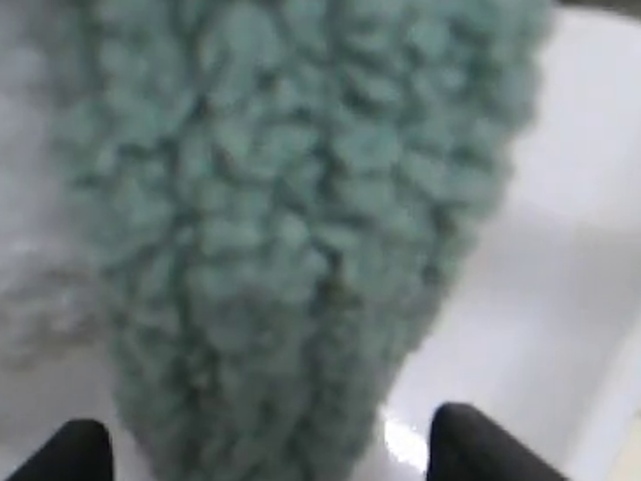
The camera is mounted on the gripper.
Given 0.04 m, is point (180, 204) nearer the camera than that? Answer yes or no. No.
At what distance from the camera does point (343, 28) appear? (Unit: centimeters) 6.2 cm.
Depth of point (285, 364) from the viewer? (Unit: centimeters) 8.3 cm.
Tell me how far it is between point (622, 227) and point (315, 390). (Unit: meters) 0.105 m.
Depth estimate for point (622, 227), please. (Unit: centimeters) 17.4 cm.
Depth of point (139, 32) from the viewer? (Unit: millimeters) 64 mm.
